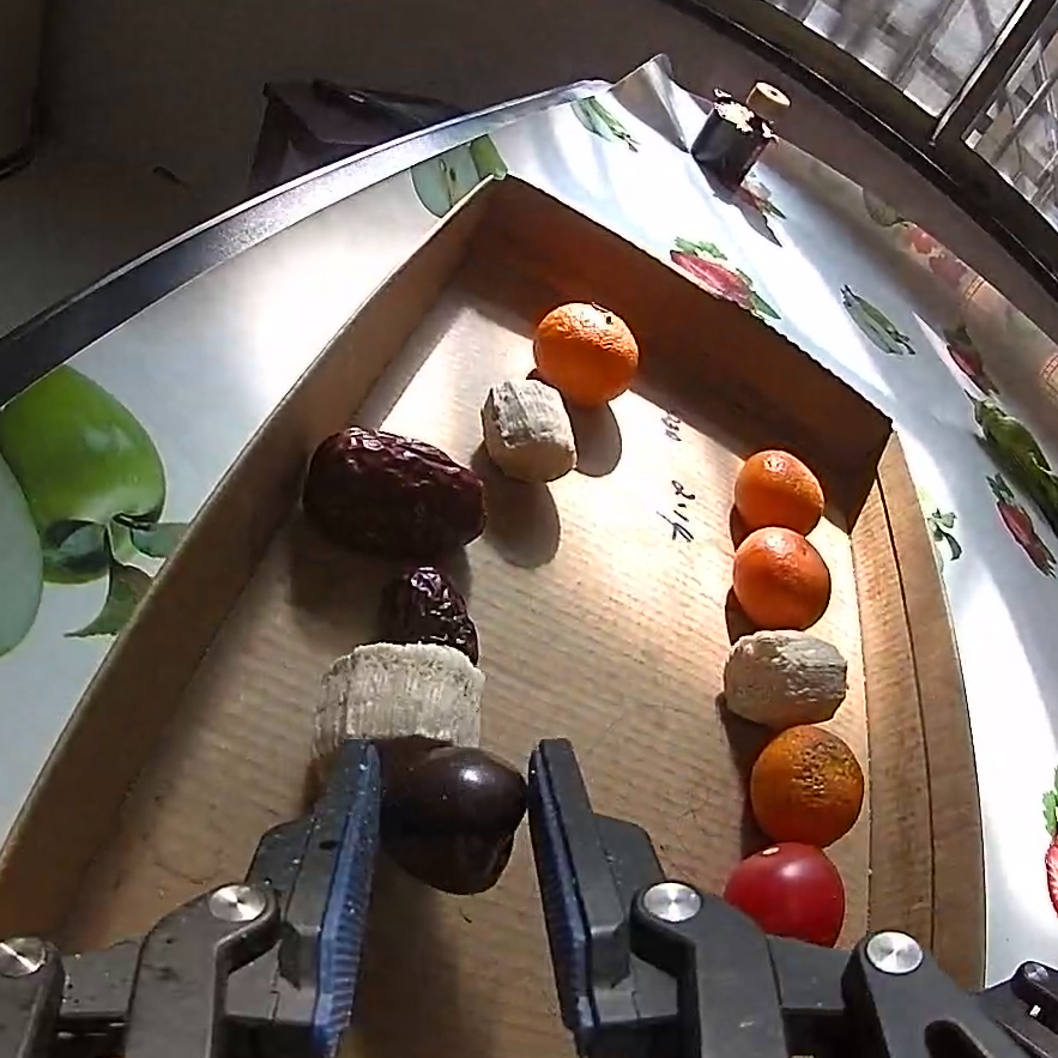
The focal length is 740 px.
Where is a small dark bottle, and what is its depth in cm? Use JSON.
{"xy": [735, 126], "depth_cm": 50.7}
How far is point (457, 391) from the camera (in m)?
0.226
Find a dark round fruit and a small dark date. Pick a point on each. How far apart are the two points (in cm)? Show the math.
Dark round fruit: pixel (459, 821), depth ≈ 10.9 cm
Small dark date: pixel (429, 610), depth ≈ 15.5 cm
Offset in the image plane ≈ 3.1 cm
Depth offset = 15.5 − 10.9 = 4.6 cm
Distance = √(offset in the image plane² + depth offset²) = √(3.1² + 4.6²) = 5.5 cm
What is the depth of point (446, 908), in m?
0.136
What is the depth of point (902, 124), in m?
0.993
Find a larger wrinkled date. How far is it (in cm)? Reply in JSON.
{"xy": [393, 493], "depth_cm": 16.5}
